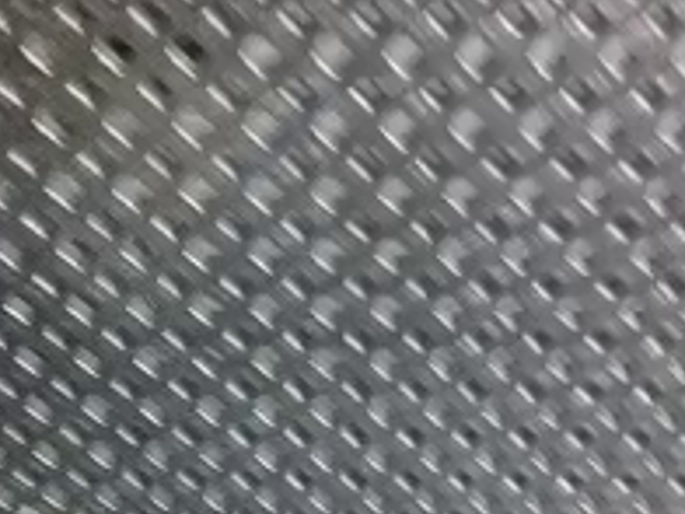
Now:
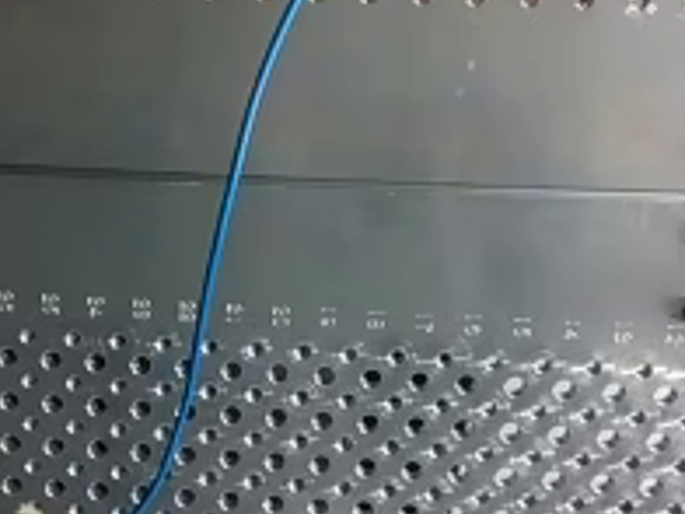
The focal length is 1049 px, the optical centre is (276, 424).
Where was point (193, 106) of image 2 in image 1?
out of view
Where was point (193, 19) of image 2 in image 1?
out of view
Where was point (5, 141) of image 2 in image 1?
out of view
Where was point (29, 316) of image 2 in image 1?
out of view
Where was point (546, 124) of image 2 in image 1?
out of view
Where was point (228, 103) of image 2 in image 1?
out of view
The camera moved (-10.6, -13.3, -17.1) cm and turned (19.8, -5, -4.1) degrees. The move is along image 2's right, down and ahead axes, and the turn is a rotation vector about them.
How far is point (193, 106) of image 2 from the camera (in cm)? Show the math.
In image 1: out of view, so can't triangulate
Depth by eye ≈ 41.9 cm
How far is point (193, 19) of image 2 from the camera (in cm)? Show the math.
In image 1: out of view, so can't triangulate
Depth by eye ≈ 40.9 cm
